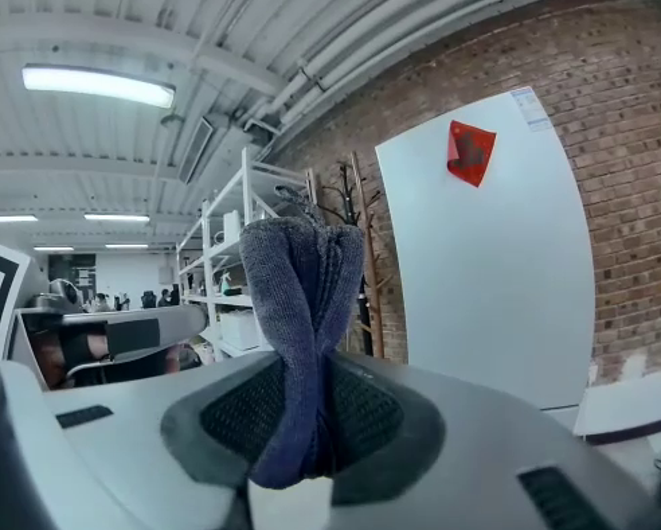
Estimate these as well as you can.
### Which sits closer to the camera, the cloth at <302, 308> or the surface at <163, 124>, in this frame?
the cloth at <302, 308>

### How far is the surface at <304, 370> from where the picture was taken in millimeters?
about 93 mm

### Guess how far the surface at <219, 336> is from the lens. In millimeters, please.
about 1698 mm

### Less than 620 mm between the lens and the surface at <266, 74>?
no

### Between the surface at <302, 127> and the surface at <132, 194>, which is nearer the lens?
the surface at <302, 127>

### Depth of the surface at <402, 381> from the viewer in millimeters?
about 79 mm

